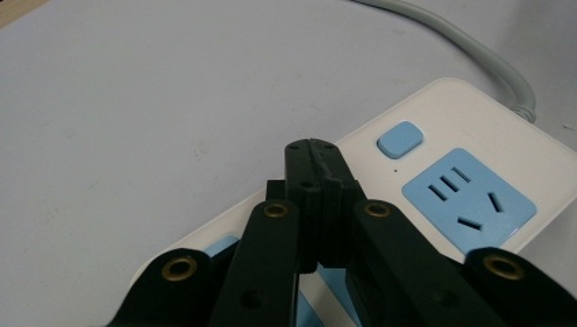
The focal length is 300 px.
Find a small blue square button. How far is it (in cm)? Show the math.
Location: (399, 138)
Opposite edges: (391, 128), (407, 151)
Size in pixels = sqrt((407 - 391)**2 + (151 - 128)**2) = 28 px
Actual size ~ 1.1 cm
Distance from the camera = focal length * actual size / size in pixels = 300 * 1.1 / 28 = 11.8 cm
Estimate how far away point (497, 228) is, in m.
0.096
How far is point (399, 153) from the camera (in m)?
0.111
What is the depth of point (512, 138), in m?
0.114
